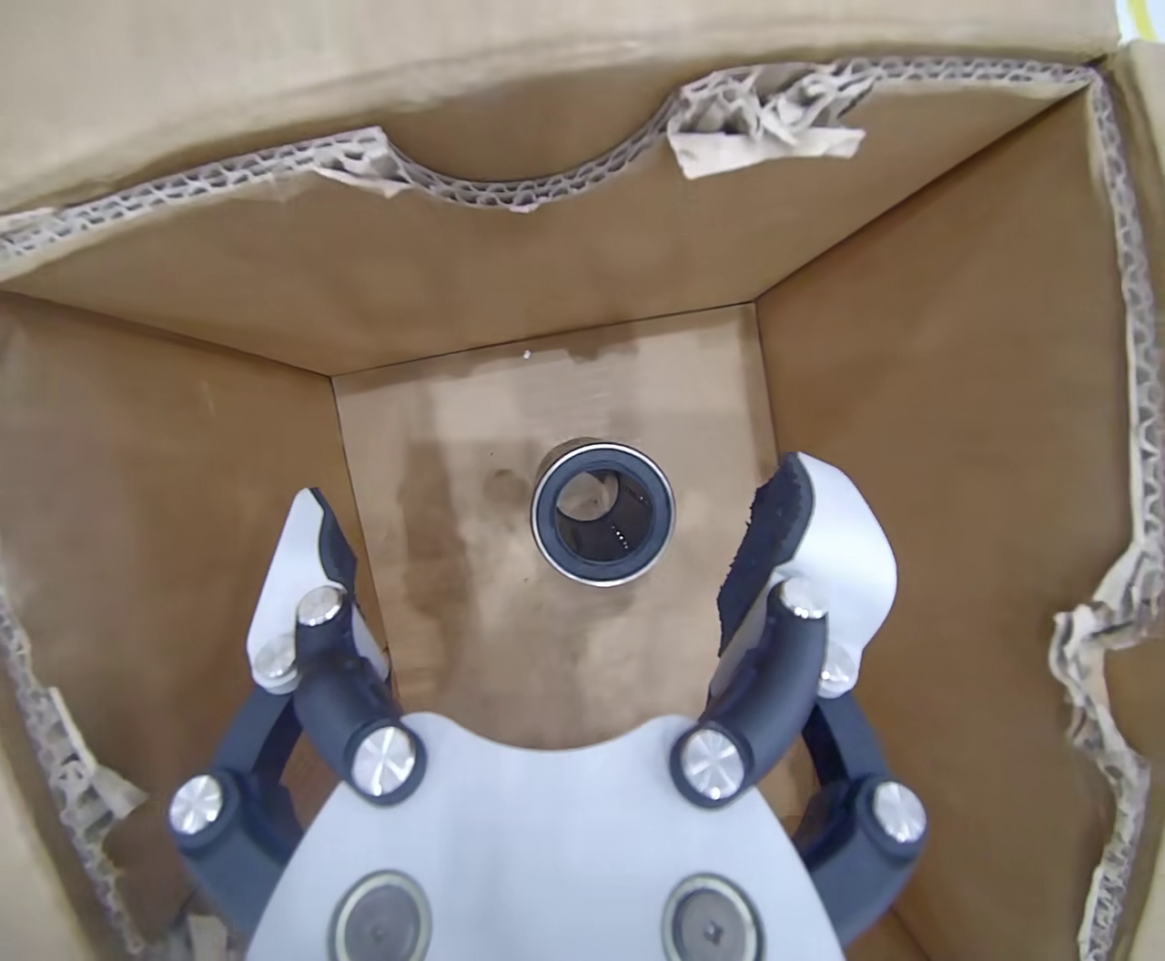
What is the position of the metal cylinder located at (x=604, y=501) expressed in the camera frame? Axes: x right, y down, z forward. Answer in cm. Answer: (1.9, 2.0, 21.8)
